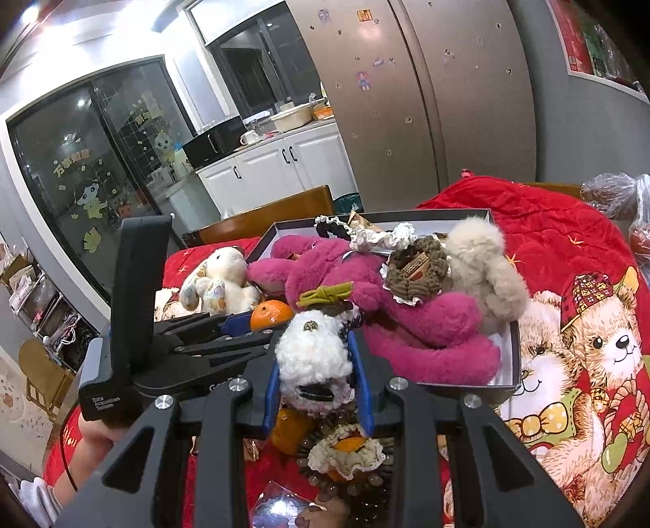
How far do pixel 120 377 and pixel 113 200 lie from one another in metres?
1.873

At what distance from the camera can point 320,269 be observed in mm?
225

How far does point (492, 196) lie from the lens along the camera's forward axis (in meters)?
0.276

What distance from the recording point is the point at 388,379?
0.079 metres

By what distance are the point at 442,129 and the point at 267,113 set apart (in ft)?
4.651

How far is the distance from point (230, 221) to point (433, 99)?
889 mm

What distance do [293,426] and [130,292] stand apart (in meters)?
0.142

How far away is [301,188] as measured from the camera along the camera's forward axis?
5.594ft

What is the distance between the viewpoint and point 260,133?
1652 mm

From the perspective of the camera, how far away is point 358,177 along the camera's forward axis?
3.653 ft

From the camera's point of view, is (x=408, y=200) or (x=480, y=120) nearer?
(x=480, y=120)

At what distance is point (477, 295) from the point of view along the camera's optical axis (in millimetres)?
170

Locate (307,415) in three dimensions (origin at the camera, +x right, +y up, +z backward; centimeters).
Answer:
(-0.8, -11.0, -16.8)

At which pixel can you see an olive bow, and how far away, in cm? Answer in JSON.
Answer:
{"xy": [325, 295], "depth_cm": 16.4}

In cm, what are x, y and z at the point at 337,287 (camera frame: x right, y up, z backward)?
(1.3, -1.1, -16.5)

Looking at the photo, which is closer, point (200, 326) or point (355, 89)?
point (200, 326)

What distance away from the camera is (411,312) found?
17.8 cm

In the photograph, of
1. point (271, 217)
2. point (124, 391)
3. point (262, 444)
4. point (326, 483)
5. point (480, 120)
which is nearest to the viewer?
point (124, 391)
